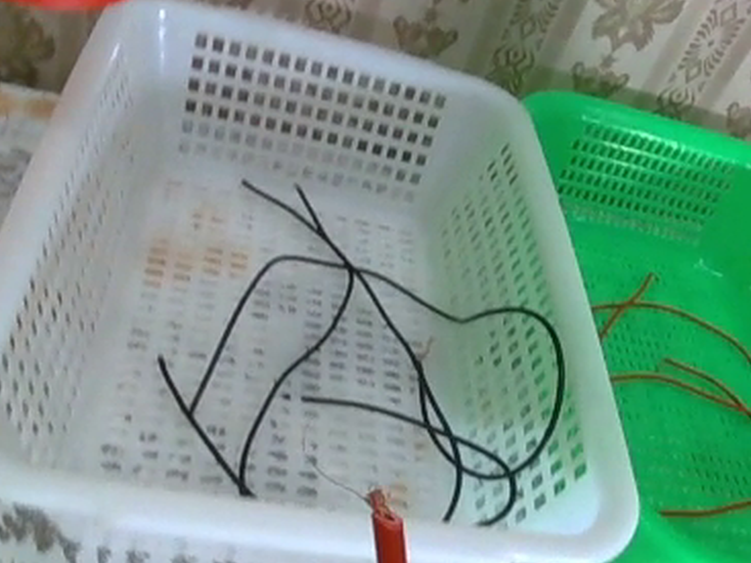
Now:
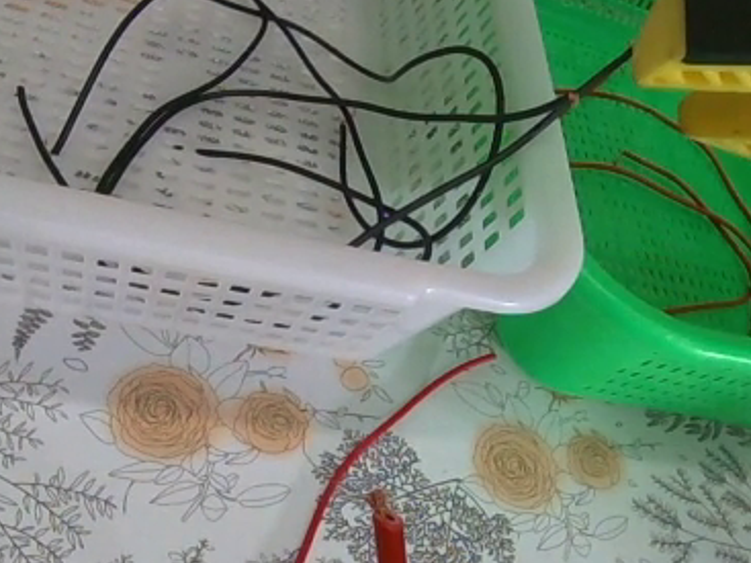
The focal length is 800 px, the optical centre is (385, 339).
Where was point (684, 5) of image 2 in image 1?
moved
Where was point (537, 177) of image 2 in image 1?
[595, 436]
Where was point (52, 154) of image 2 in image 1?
[191, 411]
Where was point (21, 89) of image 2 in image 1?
[161, 357]
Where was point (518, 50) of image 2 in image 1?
[570, 316]
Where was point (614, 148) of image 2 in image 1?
[656, 355]
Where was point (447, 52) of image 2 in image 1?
[508, 310]
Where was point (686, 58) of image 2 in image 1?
moved
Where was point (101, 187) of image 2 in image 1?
[228, 440]
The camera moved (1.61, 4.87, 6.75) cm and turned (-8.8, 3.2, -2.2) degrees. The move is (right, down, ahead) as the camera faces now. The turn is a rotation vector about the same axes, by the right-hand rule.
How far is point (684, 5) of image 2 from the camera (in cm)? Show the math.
Same point in image 1: it moved, so can't triangulate
Depth ≈ 24.7 cm
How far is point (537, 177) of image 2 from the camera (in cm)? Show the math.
Same point in image 1: (595, 436)
Lens distortion: small
Without the rotation = (595, 436) rotated by (8.8, -3.2, 2.2) degrees = (545, 319)
Parallax in y = 319 - 177 = 142 px
Pixels from centre = 319 - 339 = -20 px
Depth = (focal length · move down - pixels from centre · move ahead) / parallax = (800 · 4.87 - (-20) · 6.75) / 142 = (3896 - (-135)) / 142 = 4031 / 142 = 28.4 cm
